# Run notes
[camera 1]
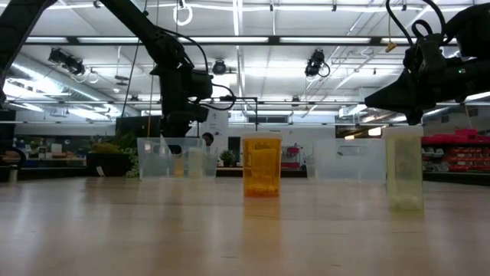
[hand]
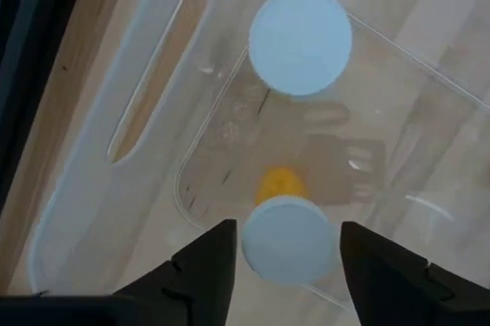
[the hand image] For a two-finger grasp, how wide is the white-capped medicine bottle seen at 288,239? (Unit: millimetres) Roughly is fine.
24

